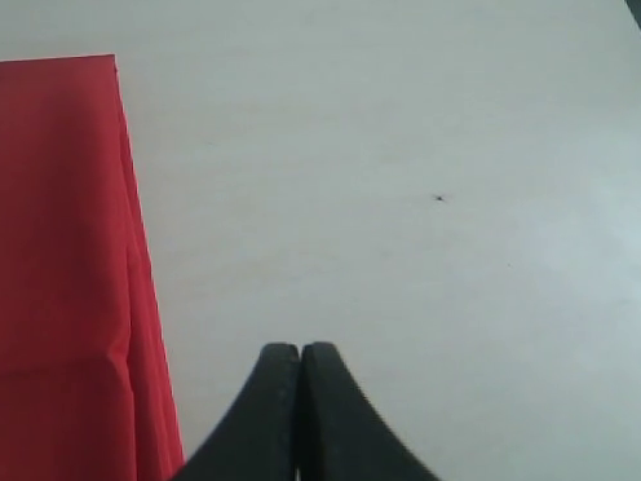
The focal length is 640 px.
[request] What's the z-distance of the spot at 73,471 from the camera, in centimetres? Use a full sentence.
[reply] The camera is separated from the spot at 73,471 by 27.0 centimeters.
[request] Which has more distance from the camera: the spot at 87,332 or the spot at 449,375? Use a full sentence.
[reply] From the camera's viewpoint, the farther of the spot at 449,375 and the spot at 87,332 is the spot at 449,375.
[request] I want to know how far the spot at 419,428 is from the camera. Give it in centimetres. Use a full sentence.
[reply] The estimated depth of the spot at 419,428 from the camera is 33.0 centimeters.
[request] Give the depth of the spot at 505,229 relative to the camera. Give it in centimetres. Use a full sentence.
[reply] The distance from the camera to the spot at 505,229 is 38.3 centimeters.
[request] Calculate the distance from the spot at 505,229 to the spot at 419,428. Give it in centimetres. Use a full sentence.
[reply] The spot at 505,229 and the spot at 419,428 sit about 12.9 centimeters from each other.
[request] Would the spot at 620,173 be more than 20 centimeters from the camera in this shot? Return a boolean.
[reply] True
